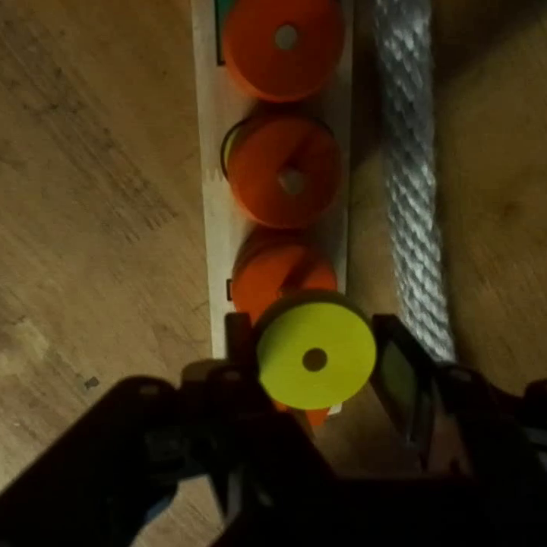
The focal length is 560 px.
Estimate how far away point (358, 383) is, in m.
0.16
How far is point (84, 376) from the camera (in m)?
0.23
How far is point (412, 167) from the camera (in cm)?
20.0
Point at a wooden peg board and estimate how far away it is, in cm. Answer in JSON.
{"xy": [226, 105], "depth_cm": 18.7}
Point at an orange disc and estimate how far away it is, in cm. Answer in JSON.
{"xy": [282, 36], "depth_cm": 16.5}
